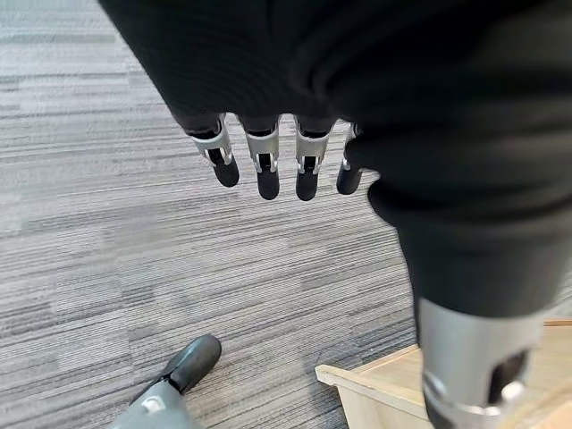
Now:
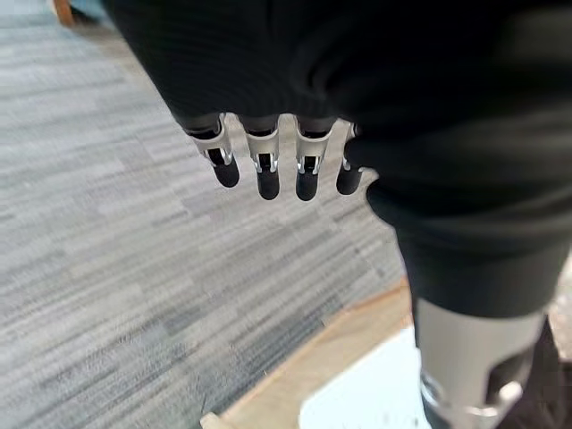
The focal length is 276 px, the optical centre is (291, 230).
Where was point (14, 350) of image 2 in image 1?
[200, 262]
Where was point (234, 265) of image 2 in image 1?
[363, 250]
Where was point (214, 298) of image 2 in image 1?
[343, 272]
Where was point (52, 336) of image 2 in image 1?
[226, 260]
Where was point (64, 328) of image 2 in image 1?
[235, 257]
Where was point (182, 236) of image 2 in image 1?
[328, 210]
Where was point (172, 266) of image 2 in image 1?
[316, 234]
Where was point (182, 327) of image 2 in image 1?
[316, 288]
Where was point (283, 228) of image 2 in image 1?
hidden
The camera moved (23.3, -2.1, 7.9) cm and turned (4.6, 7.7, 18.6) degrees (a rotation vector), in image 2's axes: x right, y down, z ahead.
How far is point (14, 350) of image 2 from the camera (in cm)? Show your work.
Same point in image 1: (200, 262)
Lens distortion: small
With the camera's turn undone = (200, 262) rotated by (-4.6, -7.7, -18.6) degrees = (175, 322)
Disparity in x = 175 - 14 = 161 px
Pixels from centre = 175 - 291 = -116 px
Depth = (focal length * move right - pixels from centre * move ahead) / disparity = (276 * 23.3 - (-116) * 7.9) / 161 = (6430.8 - (-916.4)) / 161 = 7347.2 / 161 = 45.6 cm
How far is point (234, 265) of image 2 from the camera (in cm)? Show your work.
Same point in image 1: (363, 250)
Lens distortion: small
With the camera's turn undone = (363, 250) rotated by (-4.6, -7.7, -18.6) degrees = (331, 254)
Disparity in x = 331 - 234 = 97 px
Pixels from centre = 331 - 291 = 40 px
Depth = (focal length * move right - pixels from centre * move ahead) / disparity = (276 * 23.3 - 40 * 7.9) / 97 = (6430.8 - 316) / 97 = 6114.8 / 97 = 63.0 cm
